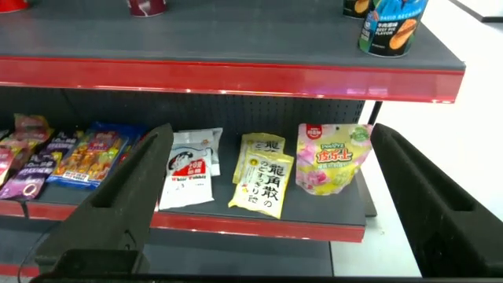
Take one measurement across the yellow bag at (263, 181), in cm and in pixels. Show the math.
Actual size ≈ 11.9 cm
Opposite edges: (242, 177), (286, 187)
Apparent size = √((286 − 242)² + (187 − 177)²) = 45 px
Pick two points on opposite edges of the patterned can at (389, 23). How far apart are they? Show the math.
Actual size ≈ 5.9 cm
Opposite edges: (366, 16), (414, 32)
Apparent size = √((414 − 366)² + (32 − 16)²) = 51 px
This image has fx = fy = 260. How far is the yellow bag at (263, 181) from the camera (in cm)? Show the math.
Distance = focal length × actual size ÷ apparent size = 260 × 11.9 ÷ 45 = 68.8 cm
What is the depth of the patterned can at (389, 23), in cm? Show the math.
Distance = focal length × actual size ÷ apparent size = 260 × 5.9 ÷ 51 = 30.1 cm
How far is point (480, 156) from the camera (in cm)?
145.8
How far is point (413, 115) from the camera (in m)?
1.669
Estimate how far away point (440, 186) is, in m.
0.087
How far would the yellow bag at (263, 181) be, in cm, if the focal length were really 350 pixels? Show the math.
Distance = focal length × actual size ÷ apparent size = 350 × 11.9 ÷ 45 = 92.6 cm
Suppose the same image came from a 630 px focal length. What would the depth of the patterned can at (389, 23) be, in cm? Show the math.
Distance = focal length × actual size ÷ apparent size = 630 × 5.9 ÷ 51 = 72.9 cm
